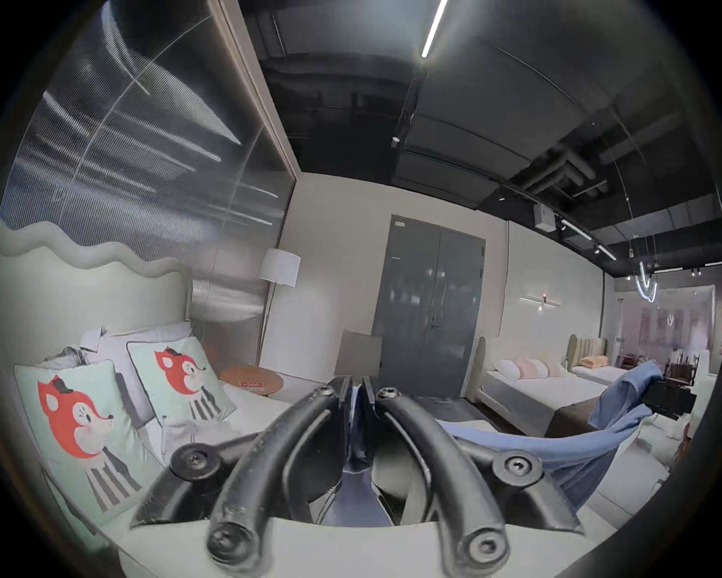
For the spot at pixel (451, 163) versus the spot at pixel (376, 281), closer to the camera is the spot at pixel (451, 163).
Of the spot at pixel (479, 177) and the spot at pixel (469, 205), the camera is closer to the spot at pixel (479, 177).
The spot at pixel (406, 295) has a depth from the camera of 8.7 feet.
